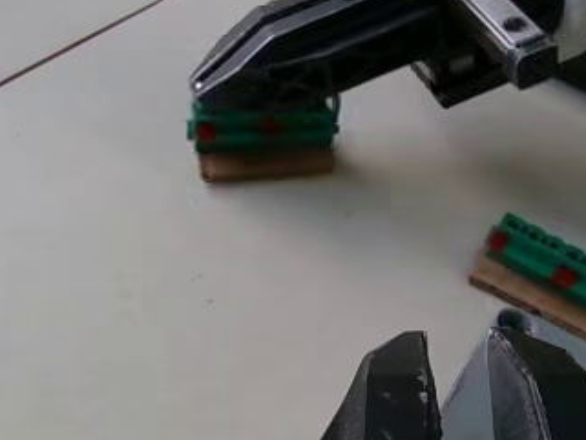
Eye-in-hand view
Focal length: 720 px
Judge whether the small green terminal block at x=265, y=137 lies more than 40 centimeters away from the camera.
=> no
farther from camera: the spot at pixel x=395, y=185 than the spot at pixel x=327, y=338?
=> yes
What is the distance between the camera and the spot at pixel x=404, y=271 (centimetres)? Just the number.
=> 22.1
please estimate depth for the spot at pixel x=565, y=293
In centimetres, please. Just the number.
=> 21.3
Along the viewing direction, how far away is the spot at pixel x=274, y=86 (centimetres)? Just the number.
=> 22.6
